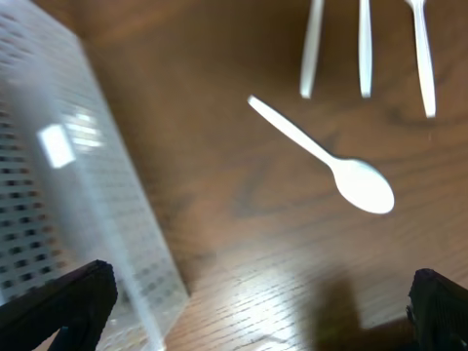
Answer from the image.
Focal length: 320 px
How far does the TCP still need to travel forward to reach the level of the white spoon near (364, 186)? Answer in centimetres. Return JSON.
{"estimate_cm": 19.0}
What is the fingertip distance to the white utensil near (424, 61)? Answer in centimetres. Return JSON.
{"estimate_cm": 27.7}
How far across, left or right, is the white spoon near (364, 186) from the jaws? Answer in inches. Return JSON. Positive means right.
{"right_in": 3.7}
